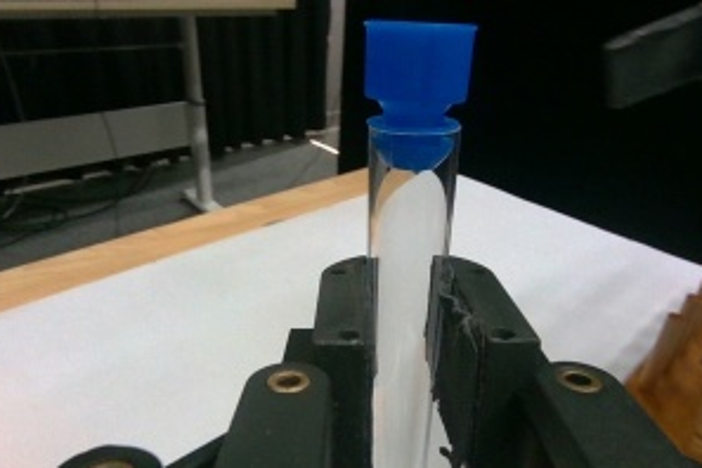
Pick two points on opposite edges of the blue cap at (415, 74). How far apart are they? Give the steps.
Actual span ≈ 1.3 cm
Edges: (367, 74), (469, 74)
Span in the image = 469 − 367 = 102 px
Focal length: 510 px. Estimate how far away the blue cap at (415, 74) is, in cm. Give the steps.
Depth = focal length × actual span ÷ span in the image = 510 × 1.3 ÷ 102 = 6.5 cm
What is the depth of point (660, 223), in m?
0.99
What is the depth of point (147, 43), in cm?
188.9
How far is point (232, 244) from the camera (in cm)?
47.5
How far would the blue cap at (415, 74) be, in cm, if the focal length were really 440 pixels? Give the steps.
Depth = focal length × actual span ÷ span in the image = 440 × 1.3 ÷ 102 = 5.6 cm
